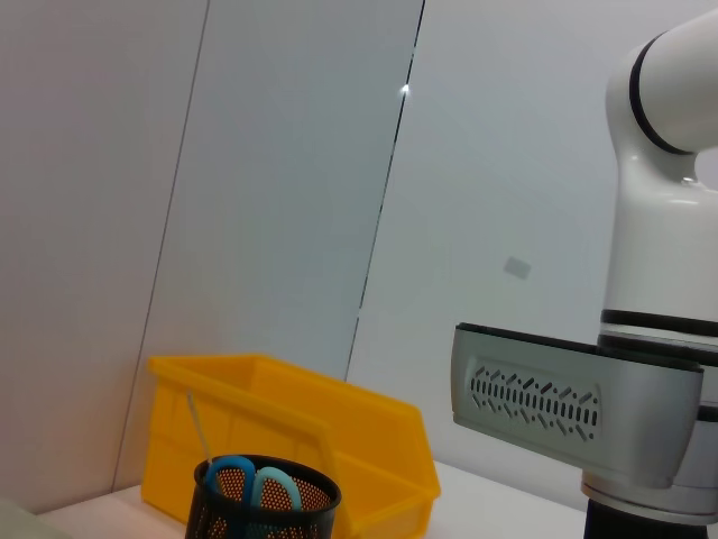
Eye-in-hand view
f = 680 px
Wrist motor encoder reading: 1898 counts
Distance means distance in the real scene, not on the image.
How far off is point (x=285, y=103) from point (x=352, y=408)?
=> 31.6 centimetres
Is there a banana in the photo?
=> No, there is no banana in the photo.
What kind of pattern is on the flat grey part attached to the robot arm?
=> It has a pattern of short upright and slanted slots.
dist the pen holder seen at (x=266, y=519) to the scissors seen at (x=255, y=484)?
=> roughly 3.6 centimetres
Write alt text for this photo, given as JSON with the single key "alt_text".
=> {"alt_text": "A yellow plastic bin and a black mesh cup in front of white wall panels, with part of a white robot arm on the right."}
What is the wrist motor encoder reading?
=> The wrist motor encoder reads 1898 counts.
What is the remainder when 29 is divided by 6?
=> The remainder is 5.
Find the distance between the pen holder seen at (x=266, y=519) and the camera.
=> Approximately 34.8 centimetres.
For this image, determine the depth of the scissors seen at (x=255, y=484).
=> 38.1 centimetres, roughly.
